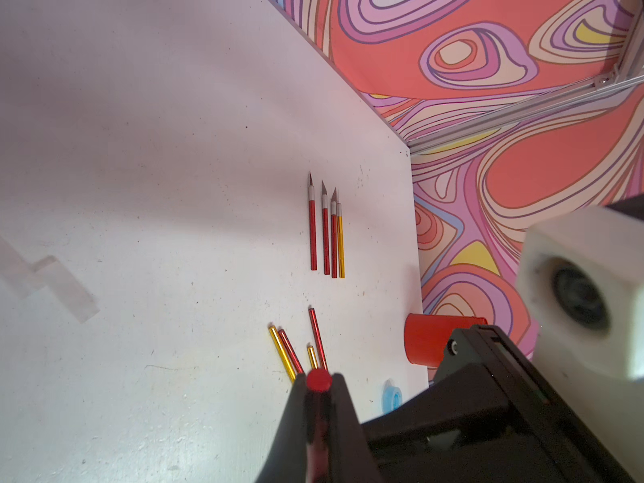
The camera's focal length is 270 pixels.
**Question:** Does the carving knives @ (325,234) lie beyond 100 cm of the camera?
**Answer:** No.

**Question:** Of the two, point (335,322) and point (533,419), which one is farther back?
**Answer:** point (335,322)

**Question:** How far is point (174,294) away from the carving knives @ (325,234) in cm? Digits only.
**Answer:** 23.1

